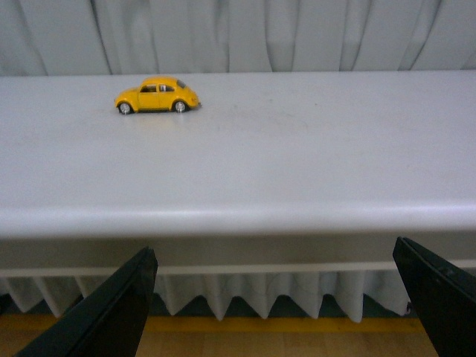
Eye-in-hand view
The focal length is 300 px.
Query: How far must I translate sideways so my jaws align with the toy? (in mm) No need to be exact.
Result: left: 124 mm
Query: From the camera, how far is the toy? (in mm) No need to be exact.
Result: 429 mm
